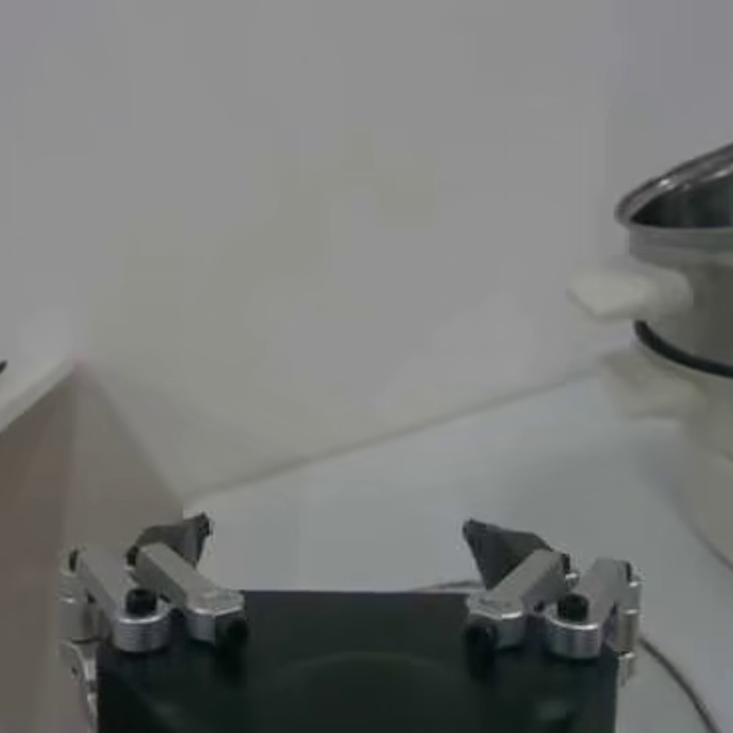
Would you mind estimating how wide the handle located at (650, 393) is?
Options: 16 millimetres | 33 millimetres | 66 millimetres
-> 33 millimetres
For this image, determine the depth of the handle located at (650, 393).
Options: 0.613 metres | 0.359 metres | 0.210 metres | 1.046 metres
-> 0.359 metres
